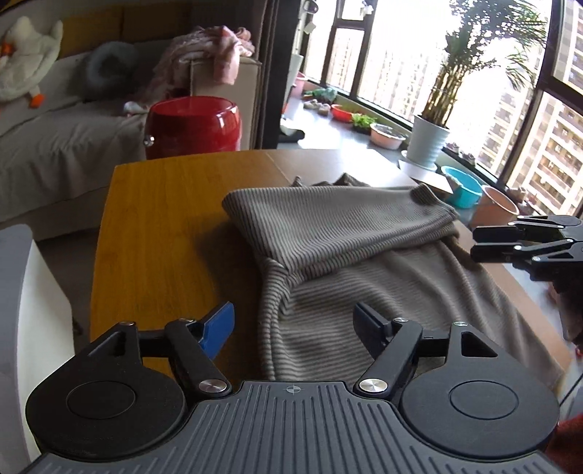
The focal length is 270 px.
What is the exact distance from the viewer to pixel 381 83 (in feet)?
8.066

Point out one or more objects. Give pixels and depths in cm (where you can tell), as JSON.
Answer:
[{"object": "grey sofa", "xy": [55, 146]}, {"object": "potted plant", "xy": [430, 139], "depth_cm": 170.7}, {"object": "wooden bench", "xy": [153, 233], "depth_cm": 27.5}, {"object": "striped garment", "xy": [364, 263], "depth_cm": 27.9}, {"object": "red stool", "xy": [193, 126], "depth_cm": 53.7}]

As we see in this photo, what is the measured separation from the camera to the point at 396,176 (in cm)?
49.7

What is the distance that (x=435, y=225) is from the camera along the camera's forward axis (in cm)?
31.9

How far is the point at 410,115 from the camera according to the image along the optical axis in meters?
2.283

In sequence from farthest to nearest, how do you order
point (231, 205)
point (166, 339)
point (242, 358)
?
1. point (231, 205)
2. point (242, 358)
3. point (166, 339)

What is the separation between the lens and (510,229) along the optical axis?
0.653 feet

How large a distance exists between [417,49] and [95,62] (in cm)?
255.0

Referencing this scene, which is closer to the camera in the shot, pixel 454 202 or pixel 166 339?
pixel 166 339

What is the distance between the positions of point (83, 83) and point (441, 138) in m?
2.245

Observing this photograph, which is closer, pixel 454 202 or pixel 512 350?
pixel 512 350

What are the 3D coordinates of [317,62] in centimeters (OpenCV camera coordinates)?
(35.2, -253.6, 326.7)

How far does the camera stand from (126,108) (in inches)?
29.02

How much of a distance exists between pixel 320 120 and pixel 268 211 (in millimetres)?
2564

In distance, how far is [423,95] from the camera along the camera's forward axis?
205.6 cm

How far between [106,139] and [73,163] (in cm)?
14.3

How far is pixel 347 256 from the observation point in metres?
0.259

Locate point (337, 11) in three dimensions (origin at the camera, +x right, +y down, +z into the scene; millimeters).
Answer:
(581, -2931, 2521)
